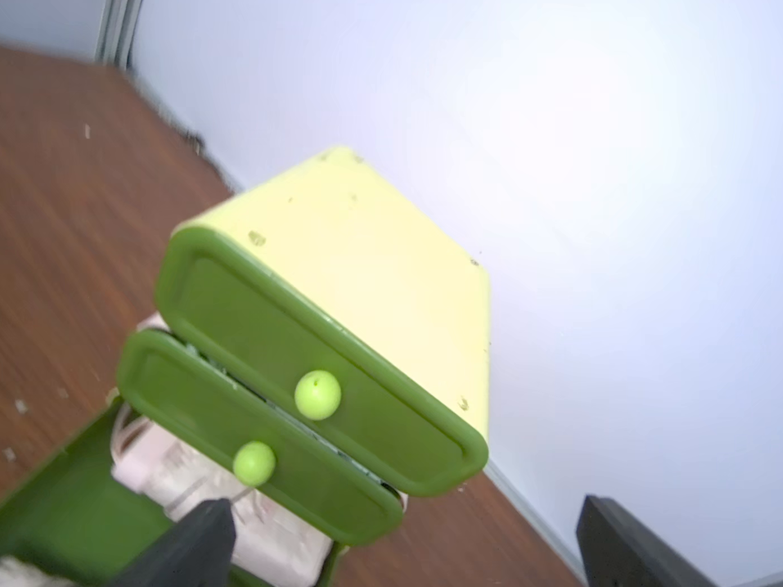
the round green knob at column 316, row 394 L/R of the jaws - left
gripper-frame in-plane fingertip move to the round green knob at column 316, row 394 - 3.6 cm left, 4.0 cm down
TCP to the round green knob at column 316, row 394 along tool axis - 9.5 cm
